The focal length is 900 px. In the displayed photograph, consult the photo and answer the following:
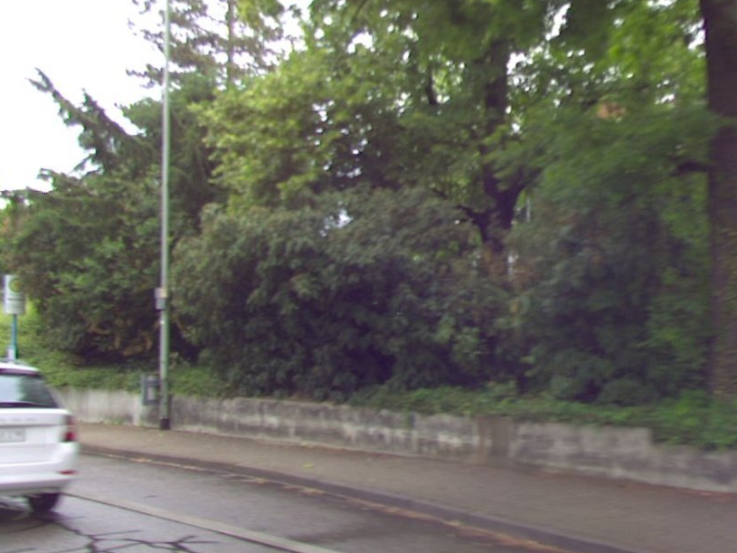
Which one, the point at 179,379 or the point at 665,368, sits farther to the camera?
the point at 179,379

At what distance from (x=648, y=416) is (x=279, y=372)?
7375 mm

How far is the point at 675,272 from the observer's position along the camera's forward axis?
37.7ft

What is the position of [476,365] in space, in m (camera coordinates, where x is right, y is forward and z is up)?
(1.51, 12.47, -1.20)

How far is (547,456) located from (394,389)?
339cm

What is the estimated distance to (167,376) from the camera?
18.0 metres

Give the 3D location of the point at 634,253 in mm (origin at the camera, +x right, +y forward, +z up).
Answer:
(3331, 11009, 282)

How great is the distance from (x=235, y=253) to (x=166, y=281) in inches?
159

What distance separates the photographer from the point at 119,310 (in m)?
19.7

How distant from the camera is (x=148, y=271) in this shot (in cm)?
1981

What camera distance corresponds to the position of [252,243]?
47.9 ft

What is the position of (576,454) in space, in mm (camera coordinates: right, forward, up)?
(2439, 10280, -2027)

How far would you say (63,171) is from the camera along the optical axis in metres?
22.1

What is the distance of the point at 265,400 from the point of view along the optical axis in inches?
630

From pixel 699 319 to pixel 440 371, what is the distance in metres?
4.43

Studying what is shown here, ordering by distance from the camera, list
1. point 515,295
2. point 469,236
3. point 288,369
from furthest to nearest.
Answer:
point 288,369, point 515,295, point 469,236

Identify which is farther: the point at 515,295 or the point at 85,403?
the point at 515,295

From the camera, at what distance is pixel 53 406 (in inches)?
287

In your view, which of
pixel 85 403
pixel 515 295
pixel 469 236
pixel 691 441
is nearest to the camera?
pixel 85 403

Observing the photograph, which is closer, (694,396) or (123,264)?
(694,396)

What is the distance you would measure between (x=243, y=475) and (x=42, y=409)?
547cm

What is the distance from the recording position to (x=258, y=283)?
14684mm

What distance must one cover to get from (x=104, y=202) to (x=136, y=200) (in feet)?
2.44
